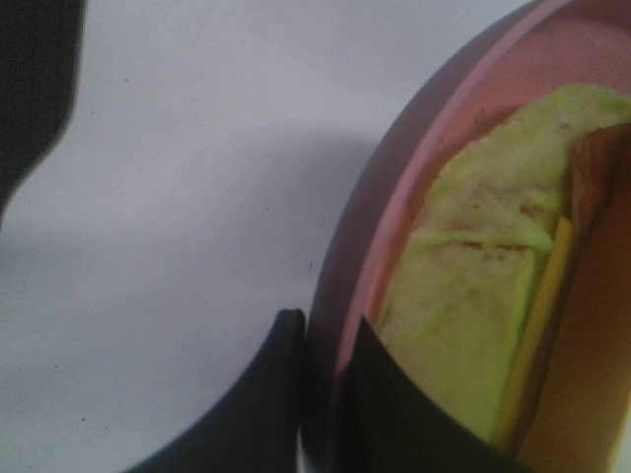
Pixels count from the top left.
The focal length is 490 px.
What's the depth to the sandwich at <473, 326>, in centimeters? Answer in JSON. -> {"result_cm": 13.2}
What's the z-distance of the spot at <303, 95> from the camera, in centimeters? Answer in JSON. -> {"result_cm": 27.8}
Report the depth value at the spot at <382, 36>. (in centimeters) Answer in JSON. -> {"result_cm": 29.9}
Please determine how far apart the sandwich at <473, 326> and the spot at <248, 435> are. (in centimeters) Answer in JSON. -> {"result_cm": 8.2}
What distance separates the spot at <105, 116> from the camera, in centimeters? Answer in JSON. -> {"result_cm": 22.7}
